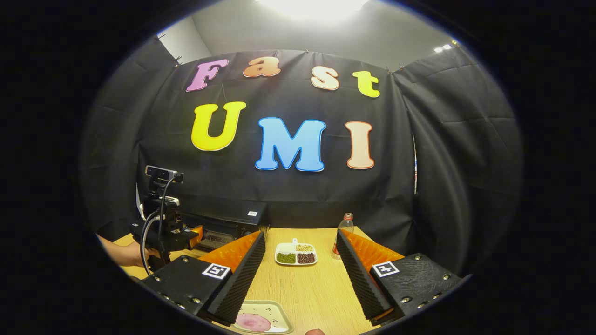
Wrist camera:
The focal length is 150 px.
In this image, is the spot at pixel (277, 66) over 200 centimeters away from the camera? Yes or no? No
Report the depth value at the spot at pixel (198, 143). That's 67.8 centimeters.
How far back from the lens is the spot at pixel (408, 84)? The camera is 72.9 centimeters from the spot at pixel (408, 84).
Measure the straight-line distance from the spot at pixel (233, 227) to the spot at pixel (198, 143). Around 58.9 centimeters, point to point.
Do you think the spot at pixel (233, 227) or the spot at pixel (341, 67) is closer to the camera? the spot at pixel (233, 227)
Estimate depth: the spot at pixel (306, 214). Roughly 73.9 centimeters.
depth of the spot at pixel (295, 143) About 72.8 centimeters.
